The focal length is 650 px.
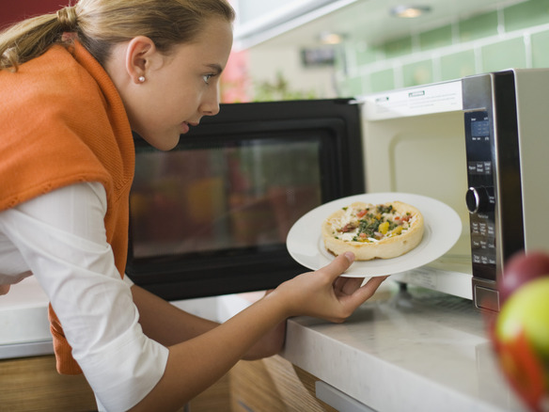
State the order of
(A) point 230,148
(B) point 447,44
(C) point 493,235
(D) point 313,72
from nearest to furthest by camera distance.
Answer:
(C) point 493,235
(A) point 230,148
(B) point 447,44
(D) point 313,72

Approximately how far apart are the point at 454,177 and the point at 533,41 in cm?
34

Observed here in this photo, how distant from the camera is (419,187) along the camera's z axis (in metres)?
1.16

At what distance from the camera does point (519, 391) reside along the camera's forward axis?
0.36 metres

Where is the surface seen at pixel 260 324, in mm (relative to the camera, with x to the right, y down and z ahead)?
(-16, 143, 779)

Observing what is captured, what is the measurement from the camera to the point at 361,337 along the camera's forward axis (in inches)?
31.2

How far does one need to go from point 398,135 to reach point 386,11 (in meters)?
0.36

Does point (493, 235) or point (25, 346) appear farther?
point (25, 346)

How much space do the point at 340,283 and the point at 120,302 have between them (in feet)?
1.11

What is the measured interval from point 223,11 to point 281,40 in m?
0.86

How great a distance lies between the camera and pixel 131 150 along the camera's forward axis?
2.76 ft

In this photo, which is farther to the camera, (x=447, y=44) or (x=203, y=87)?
(x=447, y=44)

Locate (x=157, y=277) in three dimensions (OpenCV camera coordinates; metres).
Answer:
(-0.19, 0.12, 1.07)

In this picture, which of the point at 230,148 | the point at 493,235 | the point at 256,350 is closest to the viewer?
the point at 493,235

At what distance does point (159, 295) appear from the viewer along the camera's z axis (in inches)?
41.6

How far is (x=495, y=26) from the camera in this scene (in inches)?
52.3

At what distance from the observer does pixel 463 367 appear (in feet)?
2.06

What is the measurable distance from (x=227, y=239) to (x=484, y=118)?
0.51 m

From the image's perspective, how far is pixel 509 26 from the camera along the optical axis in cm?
129

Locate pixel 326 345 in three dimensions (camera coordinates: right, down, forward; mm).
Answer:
(65, 174, 803)

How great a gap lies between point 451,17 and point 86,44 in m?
0.91

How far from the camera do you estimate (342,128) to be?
112 centimetres

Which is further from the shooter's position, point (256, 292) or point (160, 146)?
point (256, 292)
